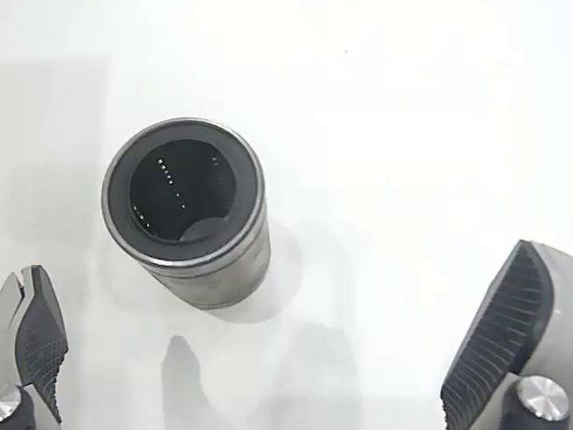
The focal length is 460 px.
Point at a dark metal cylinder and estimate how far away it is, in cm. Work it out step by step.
Pixel: (213, 238)
Opposite edges: (105, 221), (265, 207)
Span in the image = sqrt((265 - 105)^2 + (221 - 207)^2) = 161 px
Physical span ≈ 5.0 cm
Depth = focal length * physical span / span in the image = 460 * 5.0 / 161 = 14.3 cm
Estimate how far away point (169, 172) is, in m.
0.16
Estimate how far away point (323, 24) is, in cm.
24.6
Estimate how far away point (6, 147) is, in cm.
23.0
